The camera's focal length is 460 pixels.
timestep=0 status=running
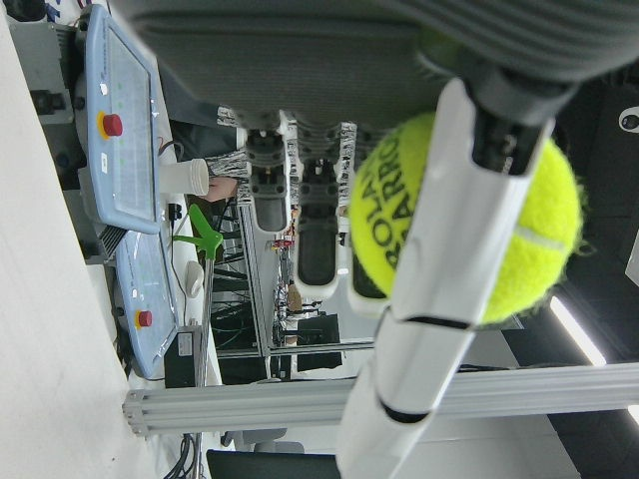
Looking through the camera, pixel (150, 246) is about 91.6 cm away.
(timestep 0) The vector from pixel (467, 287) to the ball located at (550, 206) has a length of 2.6 cm.
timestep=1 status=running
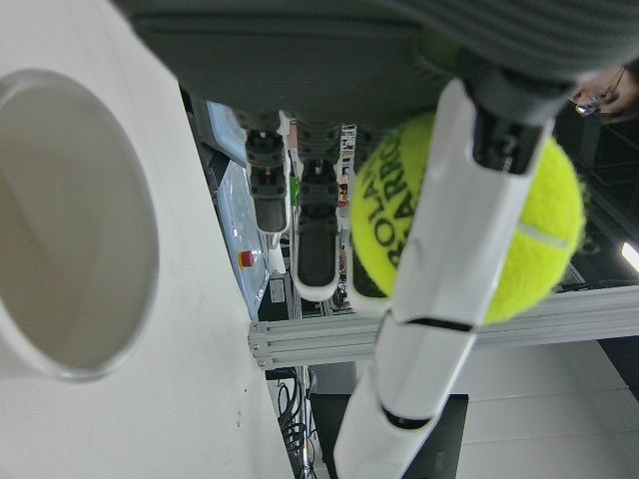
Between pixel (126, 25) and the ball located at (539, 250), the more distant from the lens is pixel (126, 25).
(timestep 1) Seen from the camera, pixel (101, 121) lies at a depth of 17.3 cm.
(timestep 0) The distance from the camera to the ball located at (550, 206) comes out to 8.8 cm.
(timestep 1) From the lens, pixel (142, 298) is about 20.2 cm away.
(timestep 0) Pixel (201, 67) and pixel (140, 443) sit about 74.9 cm from each other.
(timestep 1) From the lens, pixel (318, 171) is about 17.9 cm away.
